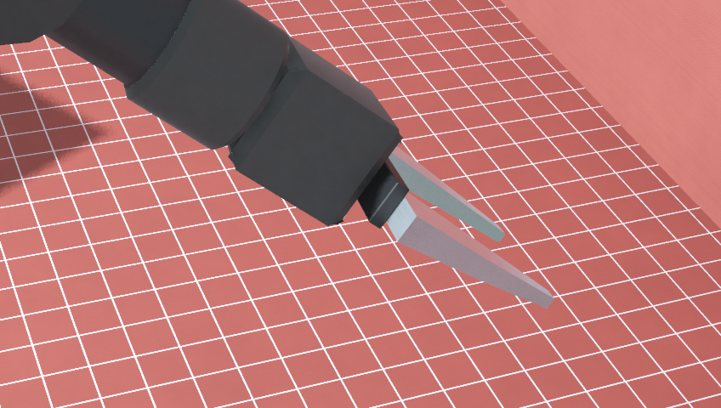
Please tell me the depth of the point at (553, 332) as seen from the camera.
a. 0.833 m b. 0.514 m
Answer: a
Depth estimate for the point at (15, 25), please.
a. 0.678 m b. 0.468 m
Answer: b
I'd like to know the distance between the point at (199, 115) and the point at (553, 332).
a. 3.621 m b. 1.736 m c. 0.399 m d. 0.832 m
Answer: c
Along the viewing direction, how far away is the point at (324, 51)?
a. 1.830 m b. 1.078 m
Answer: b
